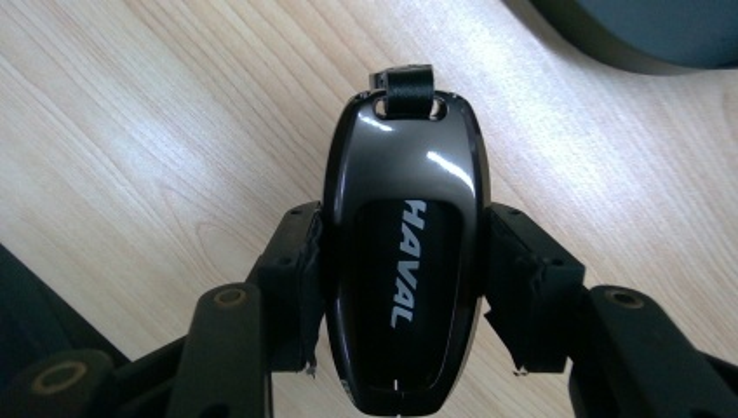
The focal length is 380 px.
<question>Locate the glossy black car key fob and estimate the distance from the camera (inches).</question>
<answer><402, 253>, 3.6 inches</answer>
